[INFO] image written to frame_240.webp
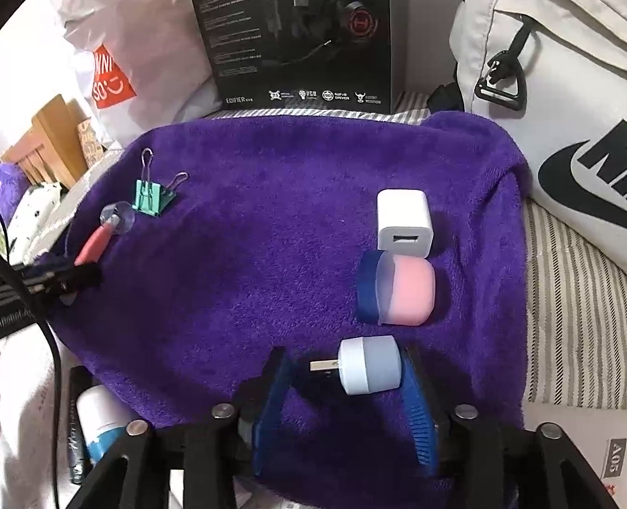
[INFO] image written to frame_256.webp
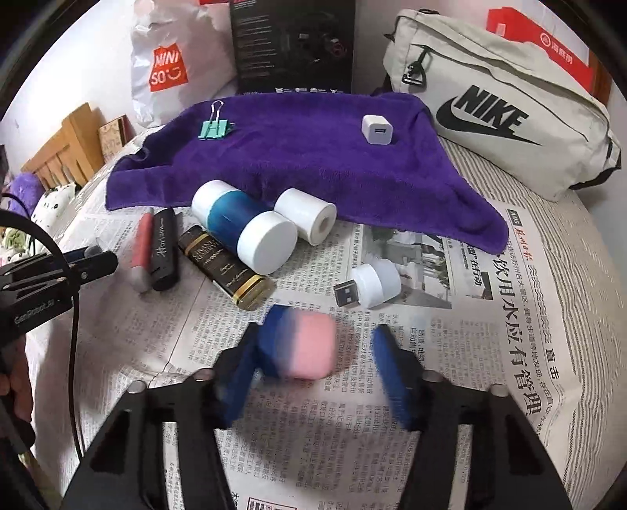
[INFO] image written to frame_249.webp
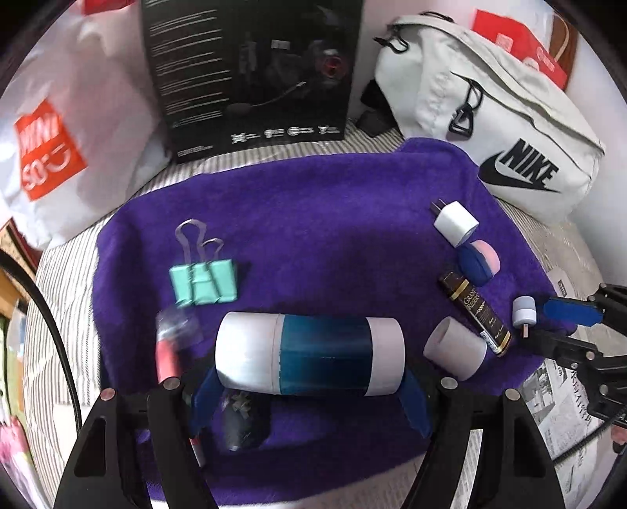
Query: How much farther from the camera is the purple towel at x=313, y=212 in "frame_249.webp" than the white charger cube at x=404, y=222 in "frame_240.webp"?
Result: 53 mm
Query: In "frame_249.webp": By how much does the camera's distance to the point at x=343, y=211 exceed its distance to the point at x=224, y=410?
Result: 85 mm
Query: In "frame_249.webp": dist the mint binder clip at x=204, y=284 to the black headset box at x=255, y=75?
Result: 202 mm
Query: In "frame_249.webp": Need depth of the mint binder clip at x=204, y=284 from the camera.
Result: 142 mm
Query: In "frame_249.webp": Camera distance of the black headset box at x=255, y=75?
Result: 172 mm
